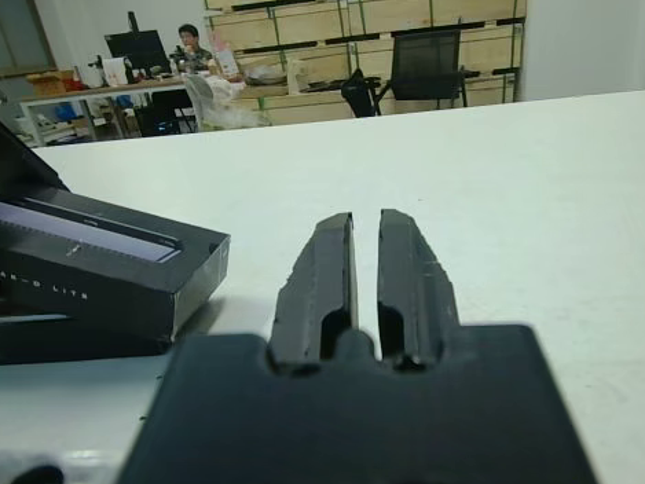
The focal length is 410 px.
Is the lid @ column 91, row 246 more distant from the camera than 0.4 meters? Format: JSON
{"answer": false}
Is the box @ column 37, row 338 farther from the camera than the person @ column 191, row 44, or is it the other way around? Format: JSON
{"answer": "person"}
